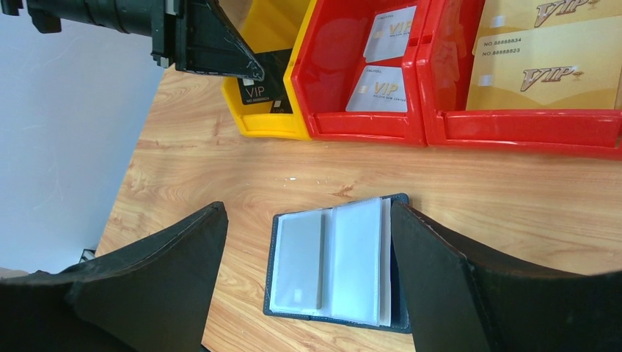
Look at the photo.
From the hand's current position, the yellow bin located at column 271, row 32 is to the left.
For the fingertips to be even with the yellow bin, the arm must advance twelve inches.
Measured sideways from the fingers, the position of the white card located at column 378, row 94 is three inches right.
